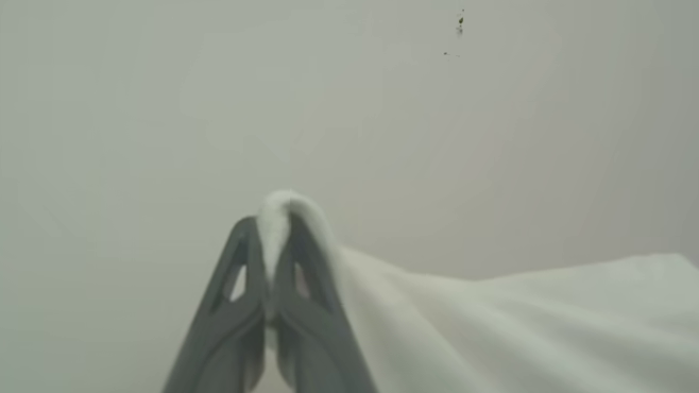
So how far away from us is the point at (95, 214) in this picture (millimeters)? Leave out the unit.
368

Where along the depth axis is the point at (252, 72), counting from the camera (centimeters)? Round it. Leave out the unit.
41

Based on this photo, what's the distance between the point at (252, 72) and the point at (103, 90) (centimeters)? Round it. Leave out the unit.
11

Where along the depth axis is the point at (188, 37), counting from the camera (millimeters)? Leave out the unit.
391

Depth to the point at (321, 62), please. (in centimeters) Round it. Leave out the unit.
43

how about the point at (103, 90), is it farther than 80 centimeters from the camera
no

